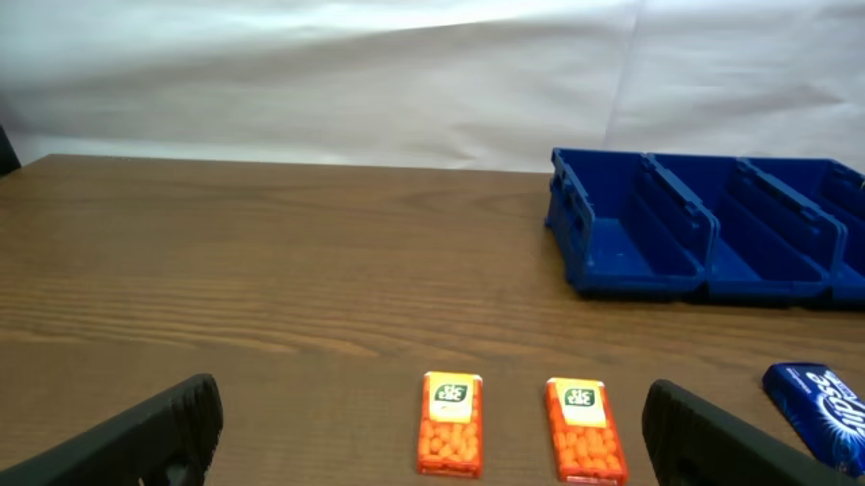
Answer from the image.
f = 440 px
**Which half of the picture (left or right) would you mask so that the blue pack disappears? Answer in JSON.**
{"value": "right"}

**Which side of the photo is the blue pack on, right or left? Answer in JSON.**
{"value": "right"}

